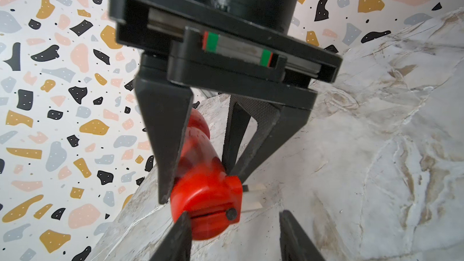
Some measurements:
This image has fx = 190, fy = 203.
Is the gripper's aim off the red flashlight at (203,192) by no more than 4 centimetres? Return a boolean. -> true
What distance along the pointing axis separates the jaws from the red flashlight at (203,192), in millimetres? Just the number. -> 6
